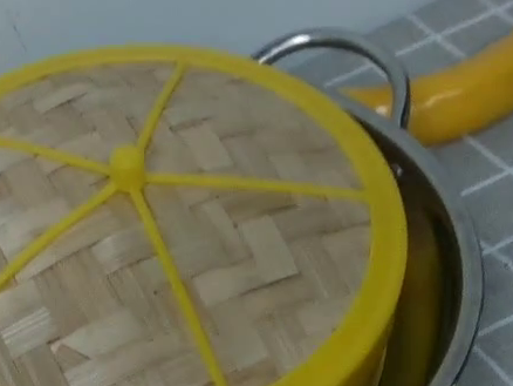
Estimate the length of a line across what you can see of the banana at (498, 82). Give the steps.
Real size: about 3.8 cm
Endpoints: (482, 49), (512, 110)
Size in the image = sqrt((512 - 482)^2 + (110 - 49)^2) = 68 px
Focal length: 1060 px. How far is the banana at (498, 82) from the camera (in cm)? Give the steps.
Distance from the camera = focal length * real size / size in the image = 1060 * 3.8 / 68 = 59.2 cm
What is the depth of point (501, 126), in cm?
61.0
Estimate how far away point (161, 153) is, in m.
0.449
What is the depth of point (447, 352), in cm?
40.4
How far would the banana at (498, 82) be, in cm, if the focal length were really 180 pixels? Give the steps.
Distance from the camera = focal length * real size / size in the image = 180 * 3.8 / 68 = 10.1 cm
